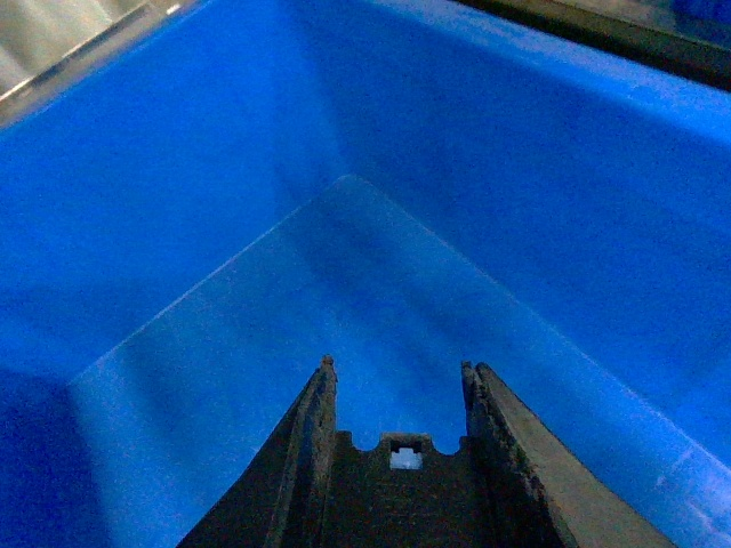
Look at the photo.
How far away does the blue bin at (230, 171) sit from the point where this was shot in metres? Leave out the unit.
0.331
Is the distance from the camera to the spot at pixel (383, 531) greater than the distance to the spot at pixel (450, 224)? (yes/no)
no
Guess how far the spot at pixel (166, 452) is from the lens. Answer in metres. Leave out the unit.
0.300
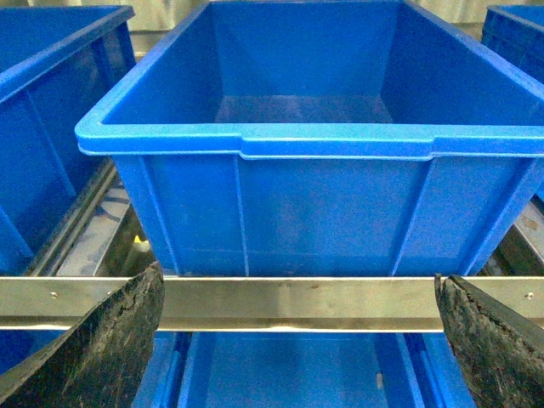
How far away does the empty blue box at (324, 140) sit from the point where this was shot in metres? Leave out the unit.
0.207
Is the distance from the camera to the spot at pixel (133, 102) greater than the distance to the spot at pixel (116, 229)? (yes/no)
no
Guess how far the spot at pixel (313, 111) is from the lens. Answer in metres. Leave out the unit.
0.620
